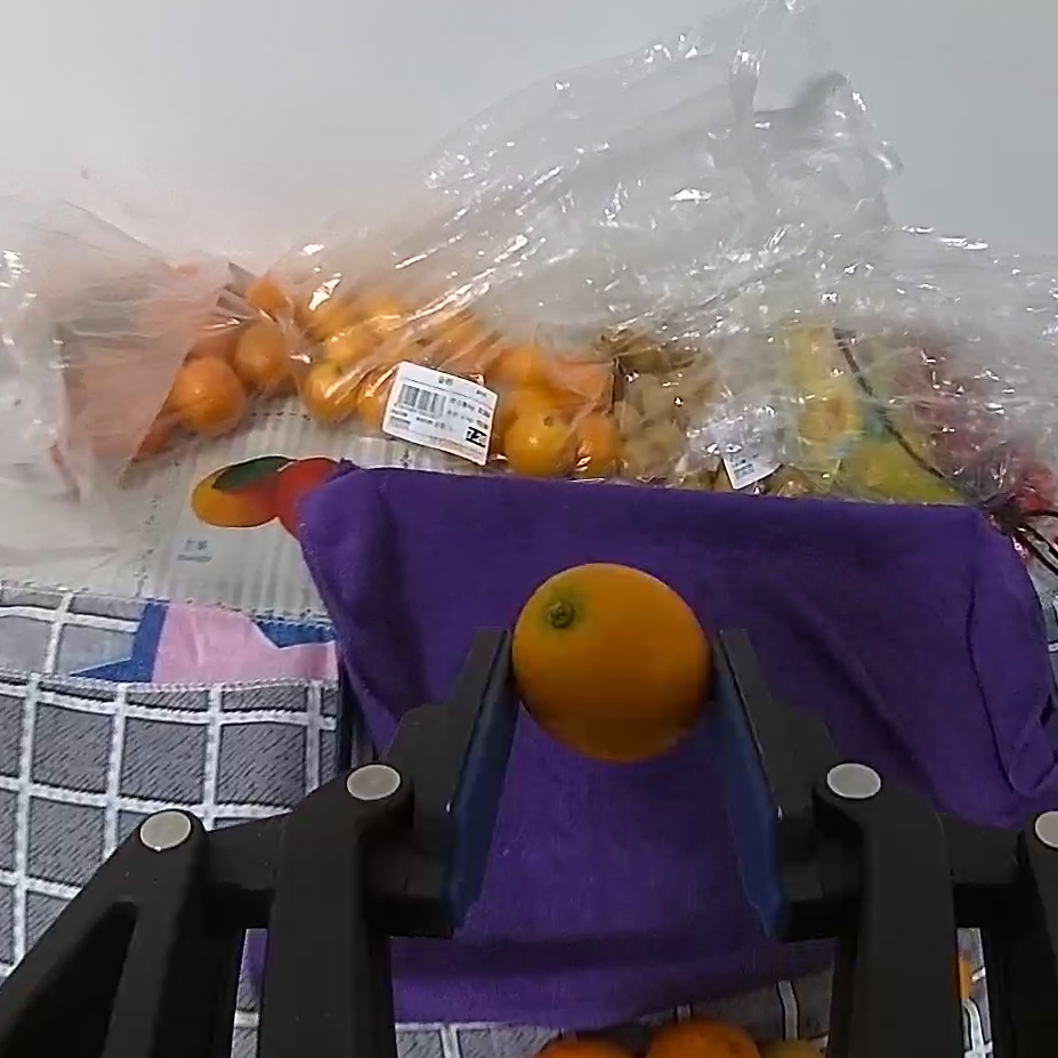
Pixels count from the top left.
1. Is the orange @ (612, 659) more than 7.6 cm wide? Answer in JSON.
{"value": false}
2. Is the purple towel @ (897, 623) on the right-hand or left-hand side of the orange @ (612, 659) in this picture? Answer in JSON.
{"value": "right"}
3. Is the purple towel @ (897, 623) farther from the camera than the orange @ (612, 659)? Answer farther if so, closer if not. Answer in JSON.
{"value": "farther"}
